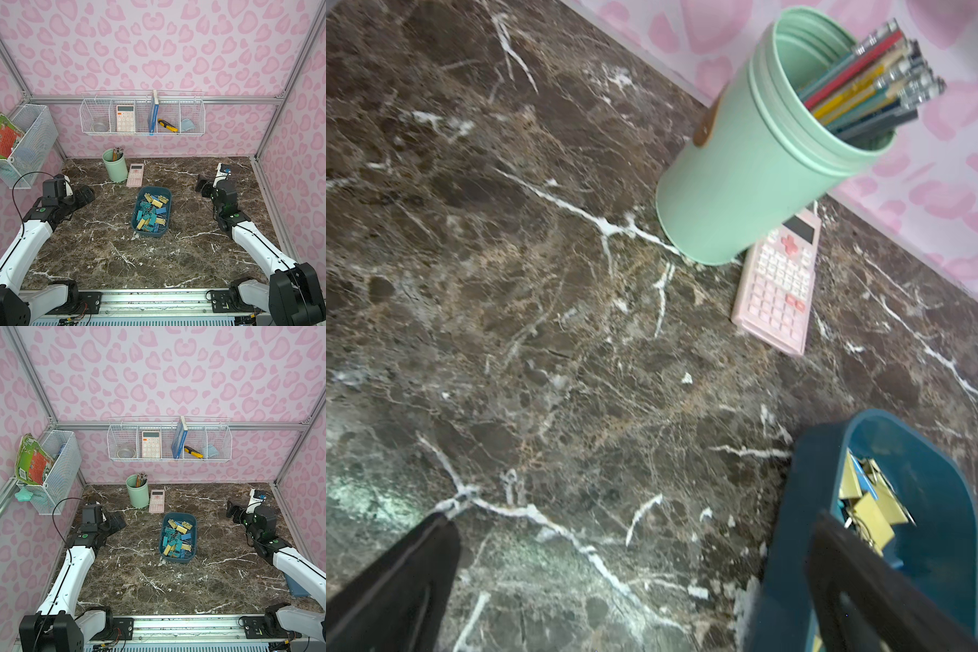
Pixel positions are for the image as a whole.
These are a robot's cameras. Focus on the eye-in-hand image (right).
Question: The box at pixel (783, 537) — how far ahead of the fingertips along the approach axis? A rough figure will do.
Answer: 12 cm

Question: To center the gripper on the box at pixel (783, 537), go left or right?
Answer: right

